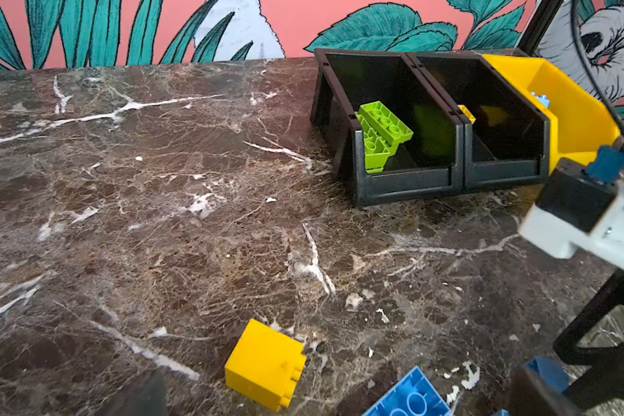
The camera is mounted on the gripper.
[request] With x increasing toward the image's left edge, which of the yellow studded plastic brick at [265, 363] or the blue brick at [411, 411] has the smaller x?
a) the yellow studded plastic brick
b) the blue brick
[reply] b)
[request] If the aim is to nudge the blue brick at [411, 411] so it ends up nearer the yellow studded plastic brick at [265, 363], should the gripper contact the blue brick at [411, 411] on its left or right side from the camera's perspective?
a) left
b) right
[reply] b)
